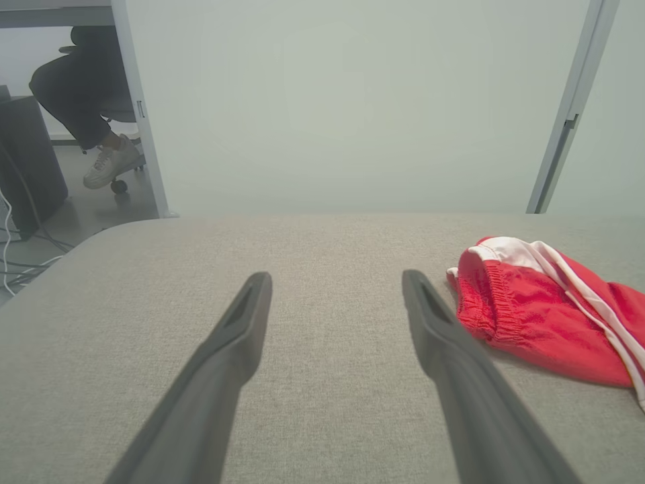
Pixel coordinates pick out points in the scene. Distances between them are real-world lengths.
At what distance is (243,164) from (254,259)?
0.482 m

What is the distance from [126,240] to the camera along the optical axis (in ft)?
1.567

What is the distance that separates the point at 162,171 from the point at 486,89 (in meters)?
0.796

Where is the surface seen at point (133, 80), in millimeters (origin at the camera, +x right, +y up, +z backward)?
(-408, 349, -733)

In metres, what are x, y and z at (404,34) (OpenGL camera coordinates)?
(0.173, 0.436, -0.690)

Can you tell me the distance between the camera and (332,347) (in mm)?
276

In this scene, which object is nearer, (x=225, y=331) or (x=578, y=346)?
(x=225, y=331)

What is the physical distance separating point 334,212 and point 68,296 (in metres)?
0.619

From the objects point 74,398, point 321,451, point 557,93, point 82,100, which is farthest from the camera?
point 82,100

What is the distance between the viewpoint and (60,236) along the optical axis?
1.302 m

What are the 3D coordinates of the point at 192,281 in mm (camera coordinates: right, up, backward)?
(-141, -44, -363)

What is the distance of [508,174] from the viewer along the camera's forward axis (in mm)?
831

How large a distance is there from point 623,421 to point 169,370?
0.352 meters

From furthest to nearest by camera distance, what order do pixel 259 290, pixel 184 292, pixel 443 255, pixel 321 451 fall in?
pixel 443 255, pixel 184 292, pixel 321 451, pixel 259 290

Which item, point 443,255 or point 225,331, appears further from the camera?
point 443,255

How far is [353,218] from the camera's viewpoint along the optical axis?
1.690 ft

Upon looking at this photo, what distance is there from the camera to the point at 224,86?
738 millimetres

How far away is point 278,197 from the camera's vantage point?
0.860 metres

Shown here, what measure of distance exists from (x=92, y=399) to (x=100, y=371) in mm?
26

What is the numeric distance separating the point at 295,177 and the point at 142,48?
16.30 inches

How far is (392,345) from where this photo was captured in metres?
0.276

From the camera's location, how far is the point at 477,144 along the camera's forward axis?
31.27 inches

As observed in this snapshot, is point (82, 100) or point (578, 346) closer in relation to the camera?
point (578, 346)
